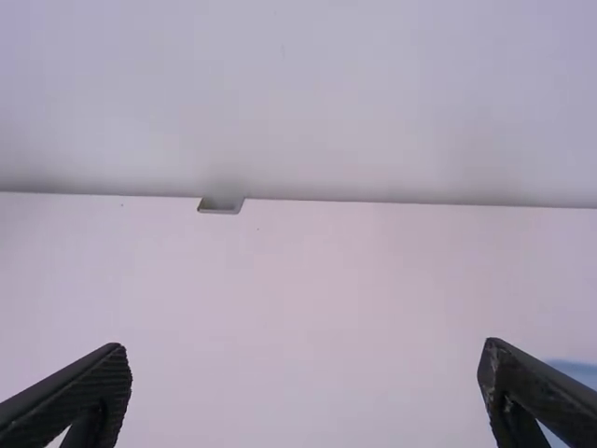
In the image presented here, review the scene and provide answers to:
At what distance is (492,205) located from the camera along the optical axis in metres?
0.490

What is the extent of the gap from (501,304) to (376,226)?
0.537ft

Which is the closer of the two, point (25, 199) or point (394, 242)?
point (394, 242)

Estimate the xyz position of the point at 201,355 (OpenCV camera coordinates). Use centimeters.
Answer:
(-9.9, 12.8, 36.8)

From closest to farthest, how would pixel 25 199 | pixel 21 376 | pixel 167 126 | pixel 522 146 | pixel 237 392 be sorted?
1. pixel 237 392
2. pixel 21 376
3. pixel 522 146
4. pixel 167 126
5. pixel 25 199

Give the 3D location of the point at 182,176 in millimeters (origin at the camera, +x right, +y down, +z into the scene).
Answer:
(-176, -77, 550)

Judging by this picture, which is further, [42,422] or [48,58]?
[48,58]

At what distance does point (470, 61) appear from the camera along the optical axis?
368 mm

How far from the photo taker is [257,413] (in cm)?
32.4

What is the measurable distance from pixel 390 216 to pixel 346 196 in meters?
0.078

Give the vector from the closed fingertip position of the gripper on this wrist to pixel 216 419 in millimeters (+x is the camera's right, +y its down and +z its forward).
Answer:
(-75, 136, 229)

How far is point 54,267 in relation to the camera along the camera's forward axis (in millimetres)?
475

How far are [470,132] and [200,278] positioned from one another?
14.21 inches

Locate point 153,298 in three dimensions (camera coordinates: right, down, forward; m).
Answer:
(-0.170, 0.081, 0.424)

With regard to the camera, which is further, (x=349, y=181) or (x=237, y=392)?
(x=349, y=181)

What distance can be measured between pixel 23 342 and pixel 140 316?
0.131m

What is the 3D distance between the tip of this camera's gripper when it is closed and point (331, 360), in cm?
27.3

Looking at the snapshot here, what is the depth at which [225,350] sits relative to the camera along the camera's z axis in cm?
36.9

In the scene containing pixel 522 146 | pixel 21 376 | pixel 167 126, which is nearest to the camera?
pixel 21 376

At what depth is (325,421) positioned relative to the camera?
0.314m

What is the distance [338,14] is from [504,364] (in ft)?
1.201

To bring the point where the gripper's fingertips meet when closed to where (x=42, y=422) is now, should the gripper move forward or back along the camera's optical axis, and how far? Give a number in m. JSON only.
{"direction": "back", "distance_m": 0.030}

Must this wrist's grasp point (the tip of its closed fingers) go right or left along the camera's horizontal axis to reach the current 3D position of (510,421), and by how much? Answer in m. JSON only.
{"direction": "right", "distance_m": 0.047}

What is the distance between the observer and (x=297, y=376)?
1.125 feet

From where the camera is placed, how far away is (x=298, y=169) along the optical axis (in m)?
0.504

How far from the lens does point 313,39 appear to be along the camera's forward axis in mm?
379

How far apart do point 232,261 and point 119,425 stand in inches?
14.17
